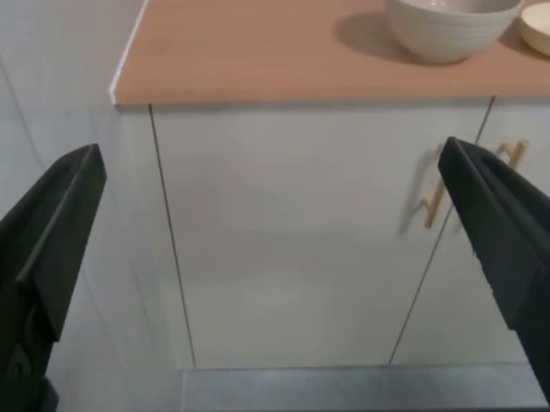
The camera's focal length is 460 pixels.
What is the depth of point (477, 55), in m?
0.528
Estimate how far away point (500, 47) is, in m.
0.547
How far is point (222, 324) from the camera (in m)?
0.802
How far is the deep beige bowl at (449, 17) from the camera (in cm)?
46.4
